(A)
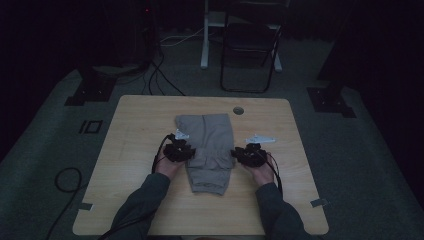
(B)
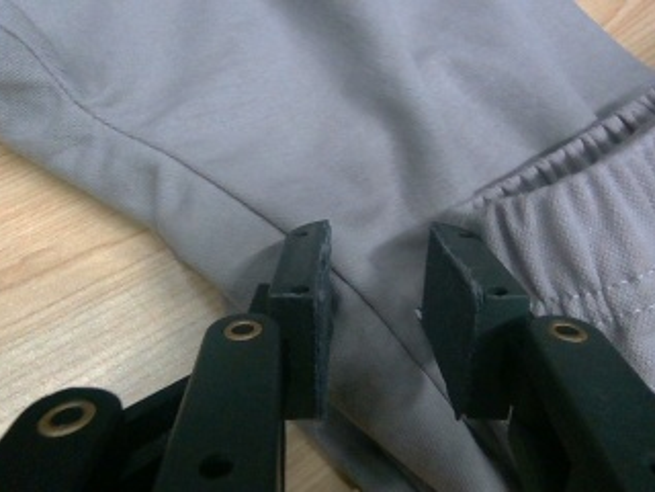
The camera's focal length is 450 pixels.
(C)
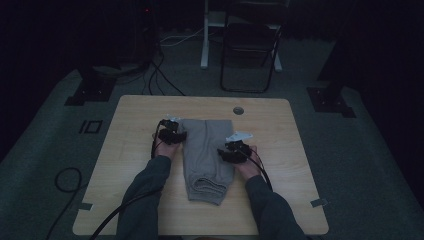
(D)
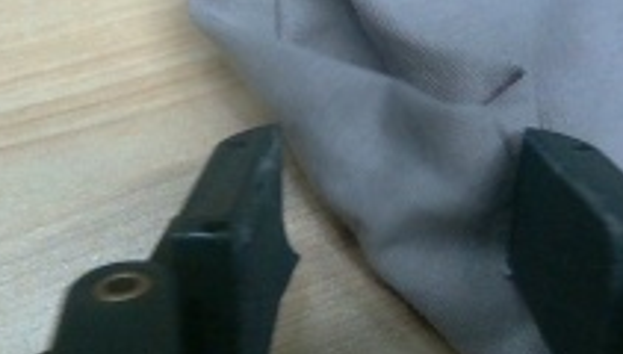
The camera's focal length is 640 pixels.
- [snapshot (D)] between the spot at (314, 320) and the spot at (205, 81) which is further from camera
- The spot at (205, 81).
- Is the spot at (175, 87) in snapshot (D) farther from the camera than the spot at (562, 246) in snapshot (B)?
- Yes.
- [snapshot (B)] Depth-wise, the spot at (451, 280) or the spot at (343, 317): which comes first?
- The spot at (451, 280).
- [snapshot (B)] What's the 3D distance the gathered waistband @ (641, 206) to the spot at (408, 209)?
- ~6.4 cm.
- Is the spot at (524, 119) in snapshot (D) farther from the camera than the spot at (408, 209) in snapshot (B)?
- No.
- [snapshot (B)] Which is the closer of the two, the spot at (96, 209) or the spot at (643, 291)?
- The spot at (643, 291).
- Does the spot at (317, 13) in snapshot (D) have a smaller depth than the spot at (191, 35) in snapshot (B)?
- Yes.
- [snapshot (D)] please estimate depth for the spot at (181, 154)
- ~12.8 cm.
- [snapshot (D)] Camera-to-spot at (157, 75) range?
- ~13.6 cm.
